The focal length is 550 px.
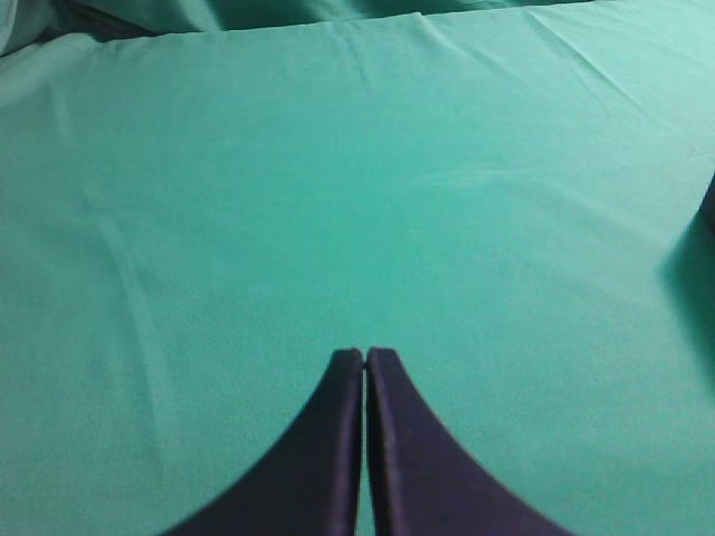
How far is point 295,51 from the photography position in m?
0.53

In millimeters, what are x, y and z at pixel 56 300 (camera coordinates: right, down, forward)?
(-172, 29, 316)

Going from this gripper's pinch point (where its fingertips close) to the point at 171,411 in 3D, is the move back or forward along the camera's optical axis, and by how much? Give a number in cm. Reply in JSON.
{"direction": "forward", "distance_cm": 14.6}

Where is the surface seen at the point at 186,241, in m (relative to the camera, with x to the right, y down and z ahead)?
(-0.108, -0.005, 0.348)

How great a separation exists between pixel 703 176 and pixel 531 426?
245 millimetres

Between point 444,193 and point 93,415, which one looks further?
point 444,193

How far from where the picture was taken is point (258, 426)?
259 millimetres

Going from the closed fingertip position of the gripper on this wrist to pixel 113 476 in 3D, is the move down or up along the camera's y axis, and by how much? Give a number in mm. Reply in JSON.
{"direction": "down", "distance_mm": 69}

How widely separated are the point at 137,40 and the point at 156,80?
90 millimetres

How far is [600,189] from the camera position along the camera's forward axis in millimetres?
375

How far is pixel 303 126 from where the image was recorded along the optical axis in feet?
1.43

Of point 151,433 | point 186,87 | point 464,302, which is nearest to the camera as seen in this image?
point 151,433

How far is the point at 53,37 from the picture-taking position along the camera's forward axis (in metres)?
0.55

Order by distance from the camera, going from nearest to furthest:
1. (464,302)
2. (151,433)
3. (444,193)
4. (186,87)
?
(151,433) → (464,302) → (444,193) → (186,87)

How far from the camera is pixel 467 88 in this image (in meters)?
0.47

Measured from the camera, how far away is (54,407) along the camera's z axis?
270 millimetres

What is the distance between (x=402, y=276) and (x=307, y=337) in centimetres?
6.8

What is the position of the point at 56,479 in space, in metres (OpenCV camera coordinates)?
(-0.134, 0.102, 0.247)

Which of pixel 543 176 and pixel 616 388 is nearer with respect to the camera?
pixel 616 388

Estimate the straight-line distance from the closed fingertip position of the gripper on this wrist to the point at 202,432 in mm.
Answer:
165

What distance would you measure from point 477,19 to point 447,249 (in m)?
0.34

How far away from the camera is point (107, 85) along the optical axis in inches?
19.15

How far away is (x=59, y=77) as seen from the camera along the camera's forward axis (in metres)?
0.50

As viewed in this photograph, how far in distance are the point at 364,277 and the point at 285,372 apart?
75 millimetres

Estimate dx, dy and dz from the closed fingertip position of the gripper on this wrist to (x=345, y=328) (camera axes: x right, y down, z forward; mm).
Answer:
(-9, 11, 176)

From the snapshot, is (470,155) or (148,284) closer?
(148,284)

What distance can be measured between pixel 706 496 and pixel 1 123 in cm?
52.0
